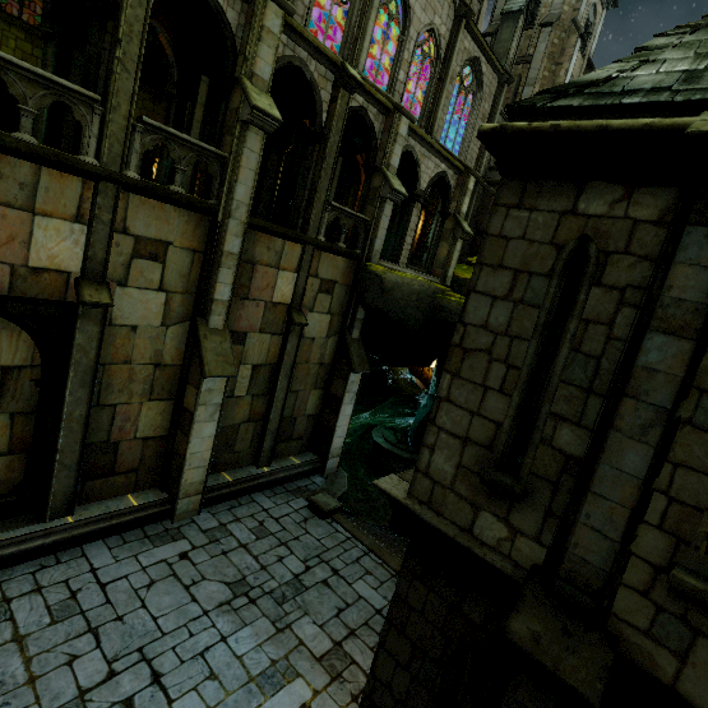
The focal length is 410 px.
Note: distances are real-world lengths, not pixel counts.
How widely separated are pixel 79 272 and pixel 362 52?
13766 mm

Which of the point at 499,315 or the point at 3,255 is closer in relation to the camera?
the point at 499,315

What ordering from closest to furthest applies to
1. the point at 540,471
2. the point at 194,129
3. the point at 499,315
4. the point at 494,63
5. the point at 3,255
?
the point at 540,471 → the point at 499,315 → the point at 3,255 → the point at 194,129 → the point at 494,63

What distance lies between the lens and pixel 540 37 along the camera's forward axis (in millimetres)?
25270

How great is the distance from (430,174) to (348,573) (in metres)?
15.8

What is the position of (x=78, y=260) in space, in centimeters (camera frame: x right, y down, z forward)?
(-599, -205, 916)

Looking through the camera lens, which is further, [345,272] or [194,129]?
[345,272]

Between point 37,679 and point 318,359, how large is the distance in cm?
1062

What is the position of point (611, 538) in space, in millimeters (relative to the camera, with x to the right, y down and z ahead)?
(2236, 1595, 3482)

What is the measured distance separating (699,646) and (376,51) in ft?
93.6

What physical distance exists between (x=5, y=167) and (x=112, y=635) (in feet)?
30.2

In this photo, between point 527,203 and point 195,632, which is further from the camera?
point 195,632

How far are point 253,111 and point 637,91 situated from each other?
29.1 feet

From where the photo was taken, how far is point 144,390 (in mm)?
11199

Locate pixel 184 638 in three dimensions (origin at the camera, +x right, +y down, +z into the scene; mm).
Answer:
(-3436, 5795, 8752)

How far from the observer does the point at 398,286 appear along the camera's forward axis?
1505 cm

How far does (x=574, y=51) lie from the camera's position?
25.1 metres

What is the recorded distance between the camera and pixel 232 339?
498 inches

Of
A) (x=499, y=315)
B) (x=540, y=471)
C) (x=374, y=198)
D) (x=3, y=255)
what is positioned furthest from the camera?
(x=374, y=198)

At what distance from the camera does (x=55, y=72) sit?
1000 cm

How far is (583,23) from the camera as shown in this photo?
2586 cm

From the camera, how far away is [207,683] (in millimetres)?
8012

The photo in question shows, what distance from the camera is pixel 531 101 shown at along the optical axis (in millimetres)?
4006
